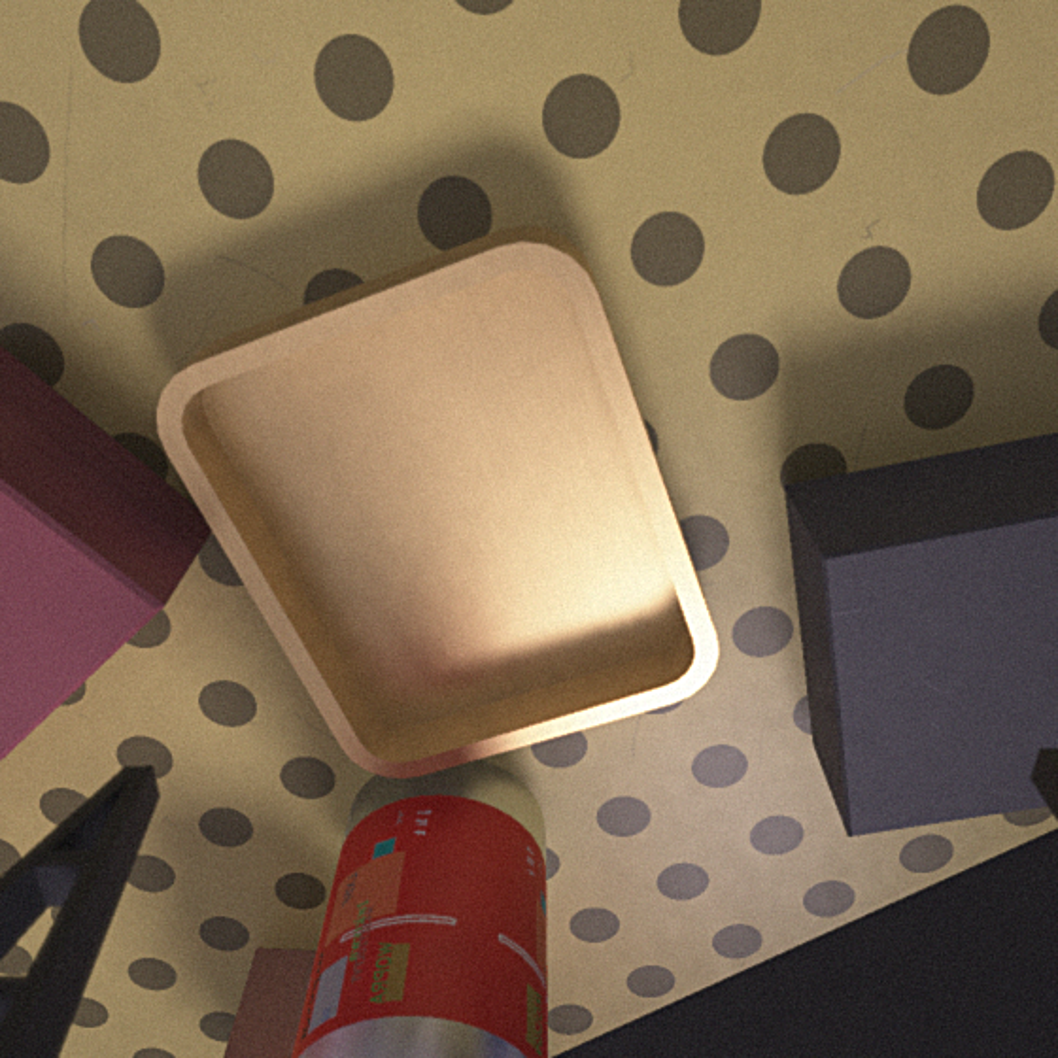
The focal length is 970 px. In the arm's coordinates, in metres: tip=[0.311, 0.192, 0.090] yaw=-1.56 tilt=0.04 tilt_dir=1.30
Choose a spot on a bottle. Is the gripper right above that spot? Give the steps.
Bottle: pixel (435, 924)
Spot straight below the gripper: (569, 400)
Gap right in the picture: about -0.028 m
Gap up in the picture: about -0.098 m
Picture right, in the arm's axes = (cos(yaw), sin(yaw)) = (cos(-1.56), sin(-1.56)) = (0.011, -1.000)
Picture up, in the arm's axes = (-sin(yaw), cos(yaw)) = (1.000, 0.011)
Move = gap right * picture right + gap up * picture up = -0.028 * (0.011, -1.000) + (-0.098) * (1.000, 0.011) = (-0.098, 0.027) m
Target = tip + move = (0.311, 0.192) + (-0.098, 0.027) = (0.213, 0.219) m
Distance to move = sqrt((-0.098)^2 + 0.027^2) = 0.102 m
Lined up (within 0.02 m)? 0.102 >= 0.02, so no
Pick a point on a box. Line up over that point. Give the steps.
Box: pixel (930, 631)
Spot straight below the gripper: (569, 400)
Gap right in the picture: about 0.071 m
Gap up in the picture: about -0.038 m
Picture right, in the arm's axes = (cos(yaw), sin(yaw)) = (cos(-1.56), sin(-1.56)) = (0.011, -1.000)
Picture up, in the arm's axes = (-sin(yaw), cos(yaw)) = (1.000, 0.011)
Move = gap right * picture right + gap up * picture up = 0.071 * (0.011, -1.000) + (-0.038) * (1.000, 0.011) = (-0.037, -0.071) m
Target = tip + move = (0.311, 0.192) + (-0.037, -0.071) = (0.274, 0.121) m
Distance to move = sqrt((-0.037)^2 + (-0.071)^2) = 0.080 m
Lined up before the move (within 0.02 m)? 0.080 >= 0.02, so no
